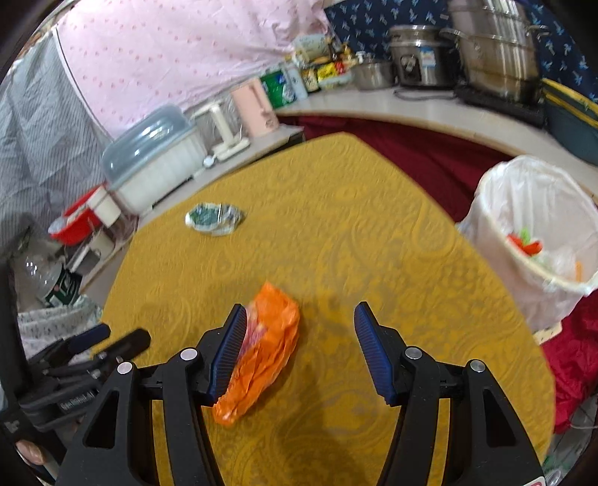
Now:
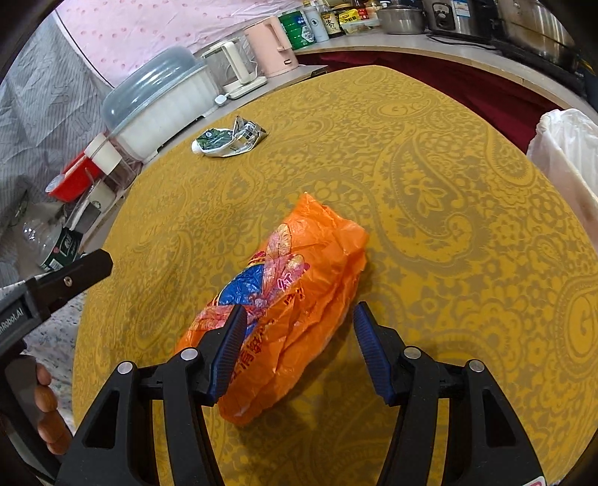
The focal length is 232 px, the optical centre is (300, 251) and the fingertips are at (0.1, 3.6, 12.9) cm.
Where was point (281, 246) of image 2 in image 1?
[252, 315]
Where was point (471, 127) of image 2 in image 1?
[407, 205]
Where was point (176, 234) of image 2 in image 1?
[177, 298]
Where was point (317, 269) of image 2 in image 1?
[271, 332]
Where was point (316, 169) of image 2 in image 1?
[278, 256]
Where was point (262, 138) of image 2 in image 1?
[242, 221]
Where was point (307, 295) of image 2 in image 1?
[265, 348]
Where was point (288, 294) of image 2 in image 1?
[254, 348]
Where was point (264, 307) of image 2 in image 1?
[242, 354]
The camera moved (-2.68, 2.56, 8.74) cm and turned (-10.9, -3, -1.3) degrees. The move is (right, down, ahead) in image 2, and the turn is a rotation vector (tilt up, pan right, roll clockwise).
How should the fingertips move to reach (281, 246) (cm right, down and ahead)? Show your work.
In image 1: (252, 315)
Lens distortion: too large to triangulate
Depth by eye ~ 15.6 cm
Right of the camera = (x - centre x) * depth / focal length = (281 - 300) * 15.6 / 232 = -1.3 cm
Down from the camera = (y - centre y) * depth / focal length = (246 - 251) * 15.6 / 232 = -0.3 cm
From the fingertips = (right, down, depth) - fingertips = (-1.3, -0.3, 15.6) - (0.1, 3.6, 12.9) = (-1.4, -3.9, 2.7) cm
Would closing now pinch that exact spot? no
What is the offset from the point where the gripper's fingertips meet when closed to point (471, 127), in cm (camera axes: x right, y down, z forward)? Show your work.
In image 1: (407, 205)
Lens distortion: too large to triangulate
Depth by eye ~ 17.2 cm
Right of the camera ~ 18.5 cm
Down from the camera ~ -13.4 cm
From the fingertips = (right, down, depth) - fingertips = (18.5, -13.4, 17.2) - (0.1, 3.6, 12.9) = (18.4, -17.0, 4.3) cm
Would closing now pinch that exact spot? no
